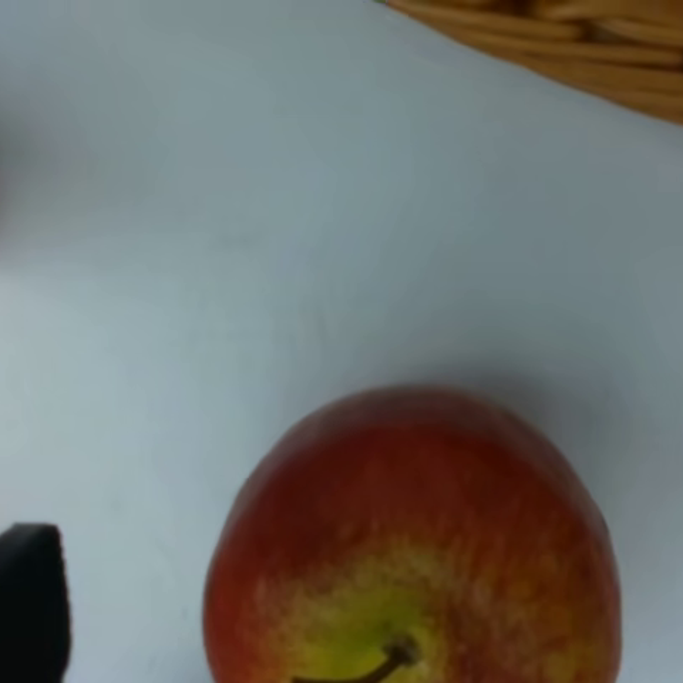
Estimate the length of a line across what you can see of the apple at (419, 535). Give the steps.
Actual size ≈ 7.2 cm
Opposite edges: (222, 535), (608, 535)
Size in pixels = 608 − 222 = 386 px
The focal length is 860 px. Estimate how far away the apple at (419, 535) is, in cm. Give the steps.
Distance from the camera = focal length × actual size / size in pixels = 860 × 7.2 / 386 = 16.0 cm
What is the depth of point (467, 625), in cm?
14.6
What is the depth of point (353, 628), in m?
0.147
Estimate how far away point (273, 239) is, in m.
0.217
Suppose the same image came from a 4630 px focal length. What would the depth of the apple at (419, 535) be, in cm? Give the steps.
Distance from the camera = focal length × actual size / size in pixels = 4630 × 7.2 / 386 = 86.4 cm
